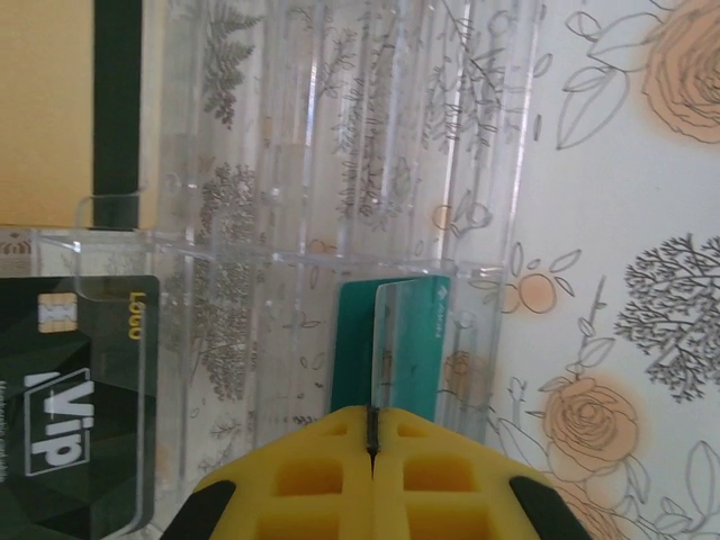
<question>Work out how far the black card located at (x=79, y=394) is from the camera's viewpoint. In mm, please. Tell me briefly.</question>
<answer>That's 128mm.</answer>
<question>Quick check: how far is the orange card located at (x=45, y=101) from the green card located at (x=411, y=338) (mm)? Tell me briefly.</question>
<answer>They're about 120mm apart.</answer>
<question>How far does the green card located at (x=411, y=338) lie from the point of view of this shot (mm)? Tell me briefly.</question>
<answer>The camera is 137mm from the green card located at (x=411, y=338).</answer>
<question>i need the depth for pixel (x=59, y=115)
In mm, please. Tell me briefly.</question>
<answer>It's roughly 116mm from the lens.</answer>
